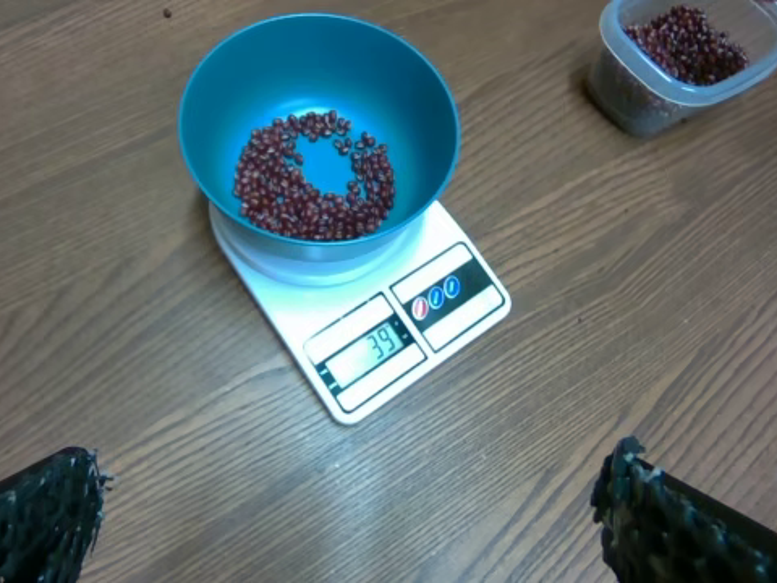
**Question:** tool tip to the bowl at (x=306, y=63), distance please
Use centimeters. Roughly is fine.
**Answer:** From the end effector fingertips to the bowl at (x=306, y=63) it is 33 cm.

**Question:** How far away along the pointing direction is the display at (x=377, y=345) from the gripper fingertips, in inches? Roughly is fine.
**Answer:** Along the gripper's pointing direction, the display at (x=377, y=345) lies ahead of the fingertips by 9 in.

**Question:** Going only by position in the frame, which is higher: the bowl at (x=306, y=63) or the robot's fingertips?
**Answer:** In the frame, the bowl at (x=306, y=63) appears higher than the robot's fingertips.

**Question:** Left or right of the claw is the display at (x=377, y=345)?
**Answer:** From the hand's current position, the display at (x=377, y=345) is to the right.

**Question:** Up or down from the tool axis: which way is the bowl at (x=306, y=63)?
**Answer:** In the gripper frame, pointing straight at the bowl at (x=306, y=63) requires the gripper to move up.

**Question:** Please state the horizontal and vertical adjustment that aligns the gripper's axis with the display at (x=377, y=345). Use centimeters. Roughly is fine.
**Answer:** In the end effector's frame, pointing the fingers straight at the display at (x=377, y=345) calls for a shift of 1 cm to the right and 11 cm down.

